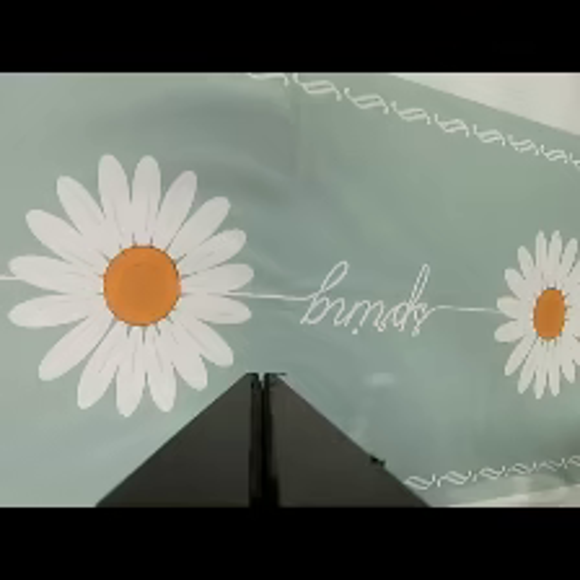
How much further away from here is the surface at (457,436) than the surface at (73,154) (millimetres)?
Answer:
Around 141 mm.
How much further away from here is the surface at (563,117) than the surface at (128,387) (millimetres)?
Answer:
Around 155 mm.
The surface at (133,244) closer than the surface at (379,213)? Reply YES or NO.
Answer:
YES.
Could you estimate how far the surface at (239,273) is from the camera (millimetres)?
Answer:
Around 323 mm.
